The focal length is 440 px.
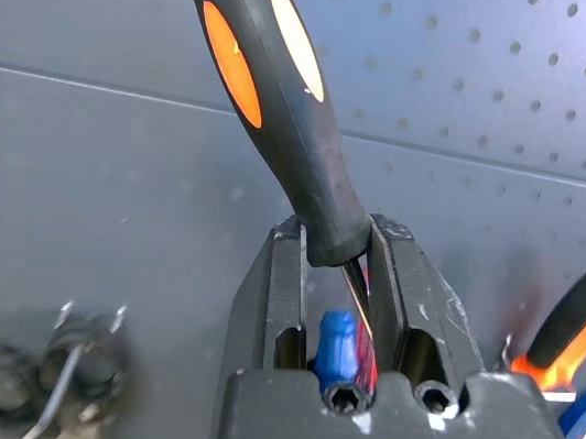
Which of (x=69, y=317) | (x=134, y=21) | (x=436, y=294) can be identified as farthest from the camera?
(x=69, y=317)

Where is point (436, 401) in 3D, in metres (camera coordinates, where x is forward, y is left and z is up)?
(0.064, -0.021, -0.027)

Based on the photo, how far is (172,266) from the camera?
0.22 m

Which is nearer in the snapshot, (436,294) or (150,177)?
(436,294)

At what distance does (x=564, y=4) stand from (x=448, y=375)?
8.82 inches

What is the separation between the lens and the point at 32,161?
0.19 metres

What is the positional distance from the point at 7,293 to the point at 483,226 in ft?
0.82

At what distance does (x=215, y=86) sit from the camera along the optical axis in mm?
193

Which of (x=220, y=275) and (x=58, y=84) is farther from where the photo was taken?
(x=220, y=275)

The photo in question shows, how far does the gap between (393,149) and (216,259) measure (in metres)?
0.11

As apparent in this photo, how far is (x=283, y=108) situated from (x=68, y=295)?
0.17m

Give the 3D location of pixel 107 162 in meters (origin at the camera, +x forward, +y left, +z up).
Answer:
(0.196, 0.083, 0.026)

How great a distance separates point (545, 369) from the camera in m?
0.25

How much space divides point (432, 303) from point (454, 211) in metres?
0.17

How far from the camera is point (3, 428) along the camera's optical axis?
0.635ft

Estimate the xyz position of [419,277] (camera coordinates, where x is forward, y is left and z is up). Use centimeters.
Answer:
(9.4, -2.7, -1.3)

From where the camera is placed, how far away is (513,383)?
0.207ft

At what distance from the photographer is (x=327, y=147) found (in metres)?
0.11

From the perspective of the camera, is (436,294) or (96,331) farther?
(96,331)

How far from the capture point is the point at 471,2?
0.660ft

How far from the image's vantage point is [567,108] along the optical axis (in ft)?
0.76

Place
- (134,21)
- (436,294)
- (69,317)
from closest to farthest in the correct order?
(436,294), (134,21), (69,317)

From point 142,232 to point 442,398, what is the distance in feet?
0.58
